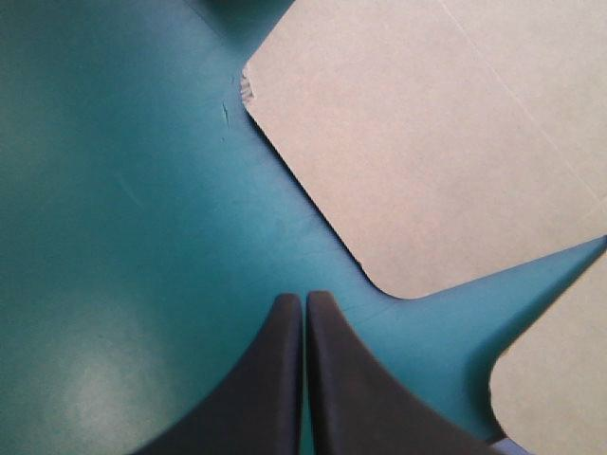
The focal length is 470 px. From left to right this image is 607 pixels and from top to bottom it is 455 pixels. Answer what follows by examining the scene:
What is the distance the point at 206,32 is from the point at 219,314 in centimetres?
12.8

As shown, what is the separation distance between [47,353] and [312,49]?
17.2 centimetres

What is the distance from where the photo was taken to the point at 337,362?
8.3 cm

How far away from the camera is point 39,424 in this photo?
0.186 metres

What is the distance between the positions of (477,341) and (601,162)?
9.6 centimetres

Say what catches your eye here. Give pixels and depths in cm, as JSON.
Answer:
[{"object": "box", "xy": [427, 143], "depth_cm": 20.9}]

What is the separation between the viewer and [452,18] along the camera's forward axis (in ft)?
0.720

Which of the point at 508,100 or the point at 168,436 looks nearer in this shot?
the point at 168,436

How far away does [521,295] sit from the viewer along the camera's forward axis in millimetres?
196

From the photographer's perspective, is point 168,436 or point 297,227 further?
point 297,227

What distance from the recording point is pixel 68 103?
0.694 ft

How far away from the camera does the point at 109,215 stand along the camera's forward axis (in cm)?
20.2

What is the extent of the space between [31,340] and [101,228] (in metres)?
0.052

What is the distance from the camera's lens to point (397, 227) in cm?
20.2

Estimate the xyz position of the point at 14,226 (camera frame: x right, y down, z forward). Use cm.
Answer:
(-12.1, 0.9, 20.1)

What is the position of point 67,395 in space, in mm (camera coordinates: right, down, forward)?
(-92, 76, 188)

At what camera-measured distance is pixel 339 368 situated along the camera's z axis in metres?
0.081

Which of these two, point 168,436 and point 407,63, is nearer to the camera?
point 168,436
